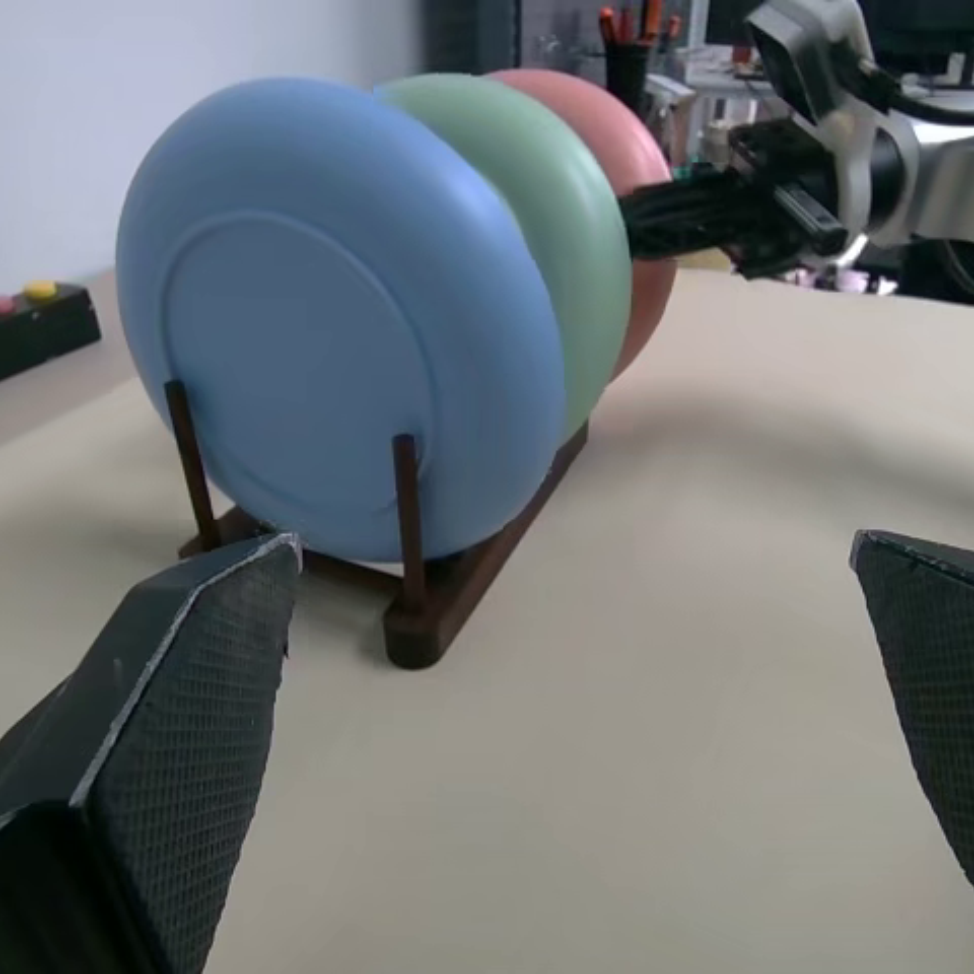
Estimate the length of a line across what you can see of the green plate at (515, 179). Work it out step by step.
Physical size ≈ 12.7 cm
Opposite edges: (457, 75), (616, 359)
Size in the image = sqrt((616 - 457)^2 + (359 - 75)^2) = 325 px
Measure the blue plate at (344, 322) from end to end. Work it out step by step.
Physical size ≈ 17.1 cm
Opposite edges: (185, 116), (501, 526)
Size in the image = sqrt((501 - 185)^2 + (526 - 116)^2) = 518 px
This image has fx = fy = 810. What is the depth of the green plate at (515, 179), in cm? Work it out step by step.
Depth = focal length * physical size / size in the image = 810 * 12.7 / 325 = 31.7 cm
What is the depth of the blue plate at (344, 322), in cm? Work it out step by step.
Depth = focal length * physical size / size in the image = 810 * 17.1 / 518 = 26.7 cm
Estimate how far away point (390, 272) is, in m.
0.24
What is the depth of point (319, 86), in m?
0.24
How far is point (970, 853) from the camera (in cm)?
7.7
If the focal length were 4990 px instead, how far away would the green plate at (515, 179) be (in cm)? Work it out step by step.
Depth = focal length * physical size / size in the image = 4990 * 12.7 / 325 = 195.0 cm
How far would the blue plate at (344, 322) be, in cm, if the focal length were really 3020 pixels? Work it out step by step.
Depth = focal length * physical size / size in the image = 3020 * 17.1 / 518 = 99.7 cm
